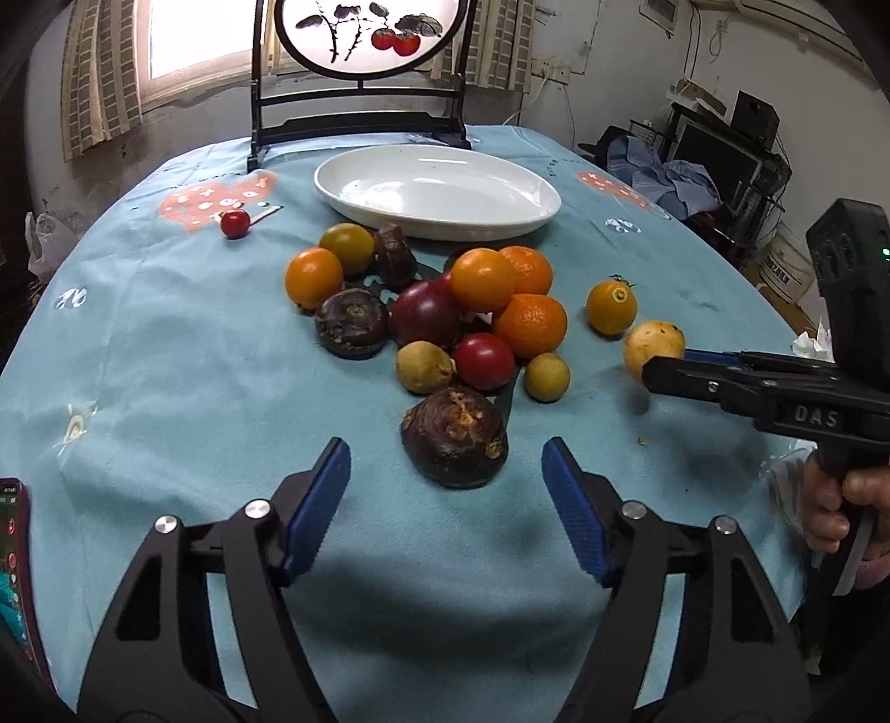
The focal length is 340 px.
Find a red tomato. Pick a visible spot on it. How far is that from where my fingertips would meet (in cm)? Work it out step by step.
Where the fingertips would meet: pixel (444, 441), depth: about 13.1 cm
Red tomato: pixel (483, 357), depth: about 16.9 cm
Forward = object depth - fingertip depth = 16.9 - 13.1 = 3.8 cm
Right of the fingertips: about 1.9 cm
Down from the fingertips: about -3.2 cm
Distance = sqrt(forward^2 + right^2 + down^2) = sqrt(3.8^2 + 1.9^2 + (-3.2)^2) = 5.3 cm
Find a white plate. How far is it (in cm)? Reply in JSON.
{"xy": [440, 192], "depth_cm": 35.2}
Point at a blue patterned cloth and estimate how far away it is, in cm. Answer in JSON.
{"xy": [165, 377], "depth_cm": 15.3}
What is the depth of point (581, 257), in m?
0.30
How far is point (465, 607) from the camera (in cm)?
10.2
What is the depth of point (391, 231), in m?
0.21
